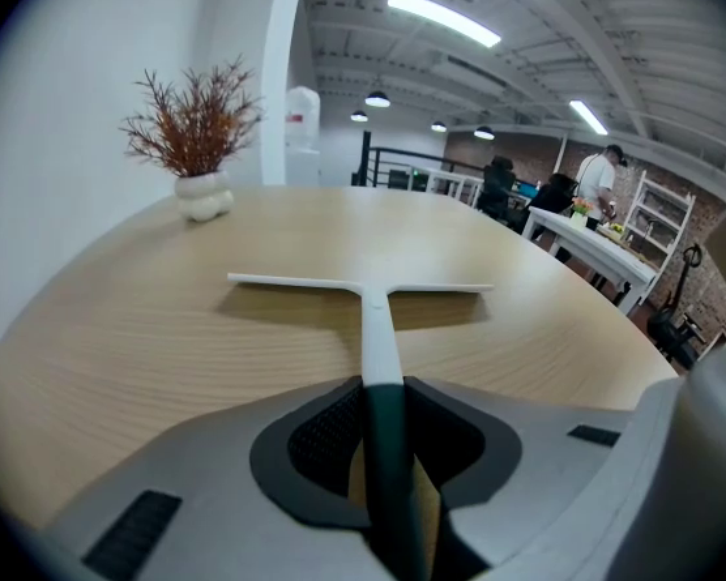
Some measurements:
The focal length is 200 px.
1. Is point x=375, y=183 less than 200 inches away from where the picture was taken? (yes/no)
yes
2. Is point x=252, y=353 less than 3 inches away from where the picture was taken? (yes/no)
no
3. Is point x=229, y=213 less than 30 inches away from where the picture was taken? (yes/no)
yes
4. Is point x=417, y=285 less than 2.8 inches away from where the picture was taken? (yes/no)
no
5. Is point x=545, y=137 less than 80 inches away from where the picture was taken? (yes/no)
no
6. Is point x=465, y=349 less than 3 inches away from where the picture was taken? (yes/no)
no
